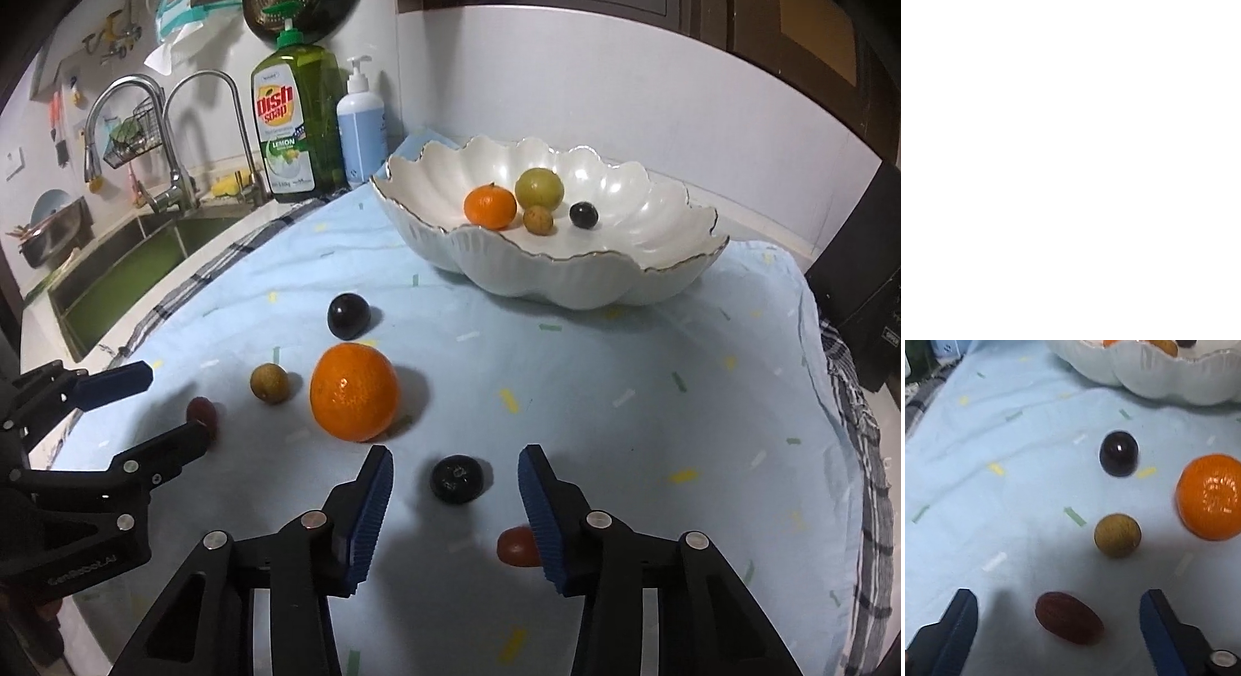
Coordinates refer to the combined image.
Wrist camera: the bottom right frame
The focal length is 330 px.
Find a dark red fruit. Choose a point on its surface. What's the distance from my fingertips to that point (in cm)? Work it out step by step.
Where the fingertips would meet: pixel (1057, 596), depth ≈ 13.1 cm
Dark red fruit: pixel (1069, 619), depth ≈ 13.2 cm
Ahead = object depth - fingertip depth = 13.2 - 13.1 = 0.1 cm
Right of the fingertips ≈ 0.5 cm
Down from the fingertips ≈ 1.1 cm
Total distance = sqrt(ahead^2 + right^2 + down^2) = sqrt(0.1^2 + 0.5^2 + 1.1^2) = 1.2 cm
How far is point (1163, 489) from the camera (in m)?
0.19
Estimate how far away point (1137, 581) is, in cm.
15.3
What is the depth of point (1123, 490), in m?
0.20
